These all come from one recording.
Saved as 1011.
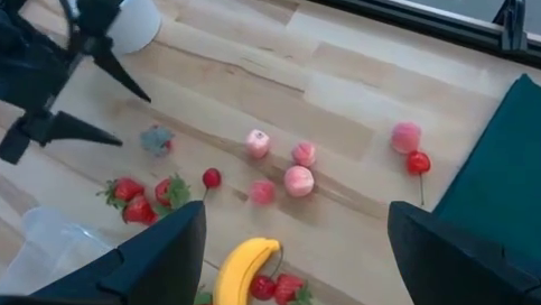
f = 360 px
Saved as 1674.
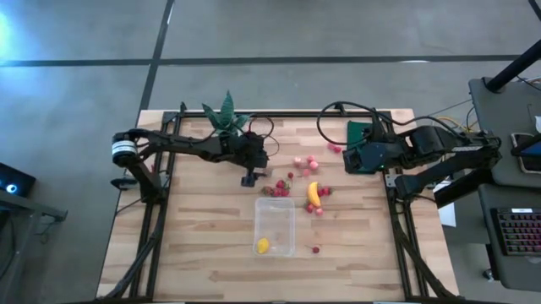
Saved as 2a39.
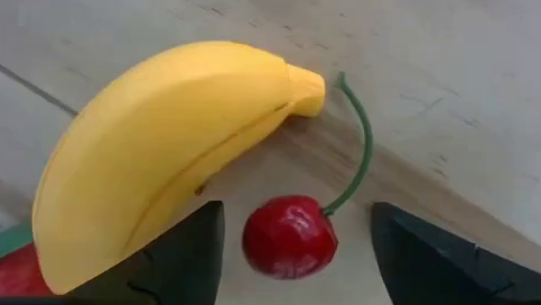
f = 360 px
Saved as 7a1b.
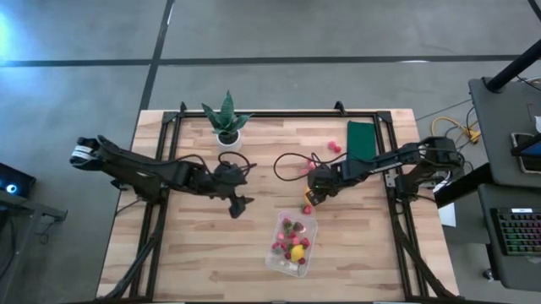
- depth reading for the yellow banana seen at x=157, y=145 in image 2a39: 8.0 cm.
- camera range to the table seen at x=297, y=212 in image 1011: 40.2 cm.
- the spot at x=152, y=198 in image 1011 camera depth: 44.2 cm.
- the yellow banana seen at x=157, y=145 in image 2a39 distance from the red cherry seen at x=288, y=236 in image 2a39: 3.8 cm.
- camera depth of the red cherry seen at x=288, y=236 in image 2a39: 9.1 cm.
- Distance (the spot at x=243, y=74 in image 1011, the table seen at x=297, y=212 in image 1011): 19.6 cm.
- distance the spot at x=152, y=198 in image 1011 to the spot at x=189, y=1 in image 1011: 29.9 cm.
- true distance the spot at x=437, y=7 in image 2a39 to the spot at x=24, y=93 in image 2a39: 12.6 cm.
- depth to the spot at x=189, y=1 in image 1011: 54.4 cm.
